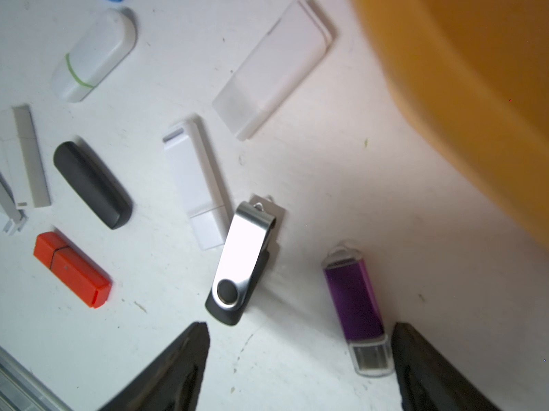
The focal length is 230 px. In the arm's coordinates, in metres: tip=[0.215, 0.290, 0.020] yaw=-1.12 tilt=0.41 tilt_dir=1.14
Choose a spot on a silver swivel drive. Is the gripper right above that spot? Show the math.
Silver swivel drive: pixel (246, 249)
Spot straight below the gripper: (302, 316)
Error right in the picture: about -0.024 m
Error up in the picture: about 0.031 m
Picture right, in the arm's axes = (cos(yaw), sin(yaw)) = (cos(-1.12), sin(-1.12)) = (0.436, -0.900)
Picture up, in the arm's axes = (-sin(yaw), cos(yaw)) = (0.900, 0.436)
Move = error right * picture right + error up * picture up = -0.024 * (0.436, -0.900) + 0.031 * (0.900, 0.436) = (0.017, 0.035) m
New position = tip + move = (0.215, 0.290) + (0.017, 0.035) = (0.232, 0.325) m
Length of the move = sqrt(0.017^2 + 0.035^2) = 0.039 m
Lined up (within 0.02 m)? 0.039 >= 0.02, so no
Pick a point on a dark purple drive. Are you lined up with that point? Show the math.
Dark purple drive: pixel (352, 298)
Spot straight below the gripper: (302, 316)
Error right in the picture: about 0.022 m
Error up in the picture: about 0.016 m
Picture right, in the arm's axes = (cos(yaw), sin(yaw)) = (cos(-1.12), sin(-1.12)) = (0.436, -0.900)
Picture up, in the arm's axes = (-sin(yaw), cos(yaw)) = (0.900, 0.436)
Move = error right * picture right + error up * picture up = 0.022 * (0.436, -0.900) + 0.016 * (0.900, 0.436) = (0.024, -0.013) m
New position = tip + move = (0.215, 0.290) + (0.024, -0.013) = (0.239, 0.277) m
Length of the move = sqrt(0.024^2 + (-0.013)^2) = 0.027 m
Lined up (within 0.02 m)? 0.027 >= 0.02, so no
